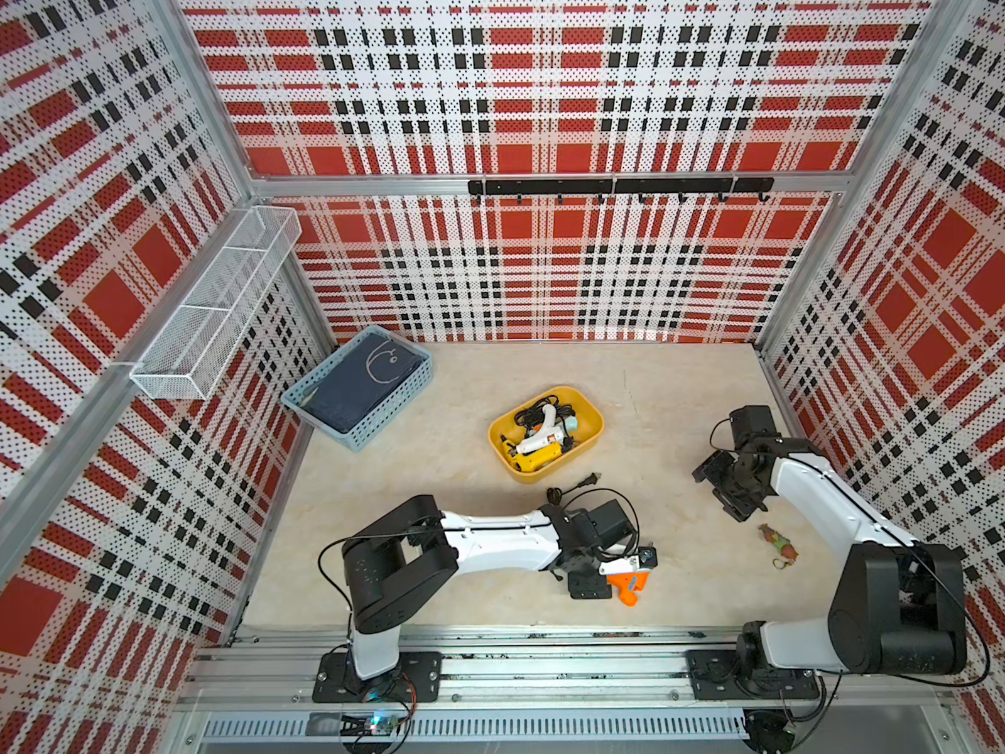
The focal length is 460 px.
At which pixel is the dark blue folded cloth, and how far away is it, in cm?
(377, 363), 109.3 cm
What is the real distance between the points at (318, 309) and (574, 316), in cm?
66.8
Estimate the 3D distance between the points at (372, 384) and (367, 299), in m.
0.249
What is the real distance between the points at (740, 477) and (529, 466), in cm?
41.3
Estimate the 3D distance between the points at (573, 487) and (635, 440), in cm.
19.8
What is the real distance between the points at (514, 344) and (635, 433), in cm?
42.1
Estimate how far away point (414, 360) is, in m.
1.080
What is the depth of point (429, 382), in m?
1.155
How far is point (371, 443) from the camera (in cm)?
104.3
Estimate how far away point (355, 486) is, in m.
0.992
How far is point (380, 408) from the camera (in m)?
1.024
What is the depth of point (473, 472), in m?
0.986
